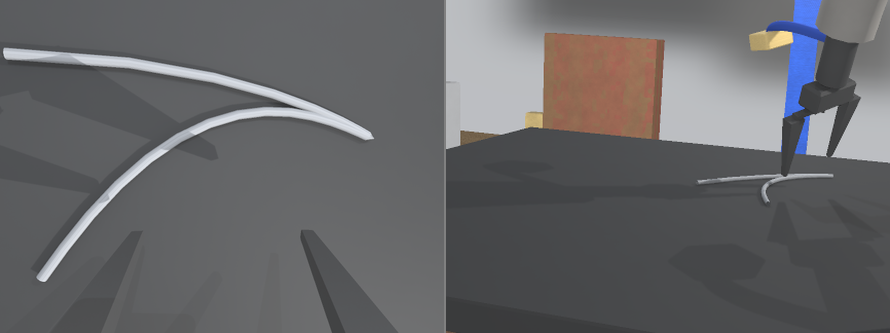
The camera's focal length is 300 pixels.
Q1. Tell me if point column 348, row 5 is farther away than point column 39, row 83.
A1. Yes

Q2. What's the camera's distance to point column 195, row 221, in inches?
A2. Roughly 8.3 inches

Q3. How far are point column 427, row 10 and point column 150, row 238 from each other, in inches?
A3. Roughly 11.0 inches

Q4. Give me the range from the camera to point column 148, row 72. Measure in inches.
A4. Roughly 7.7 inches

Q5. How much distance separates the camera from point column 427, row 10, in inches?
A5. Roughly 9.6 inches

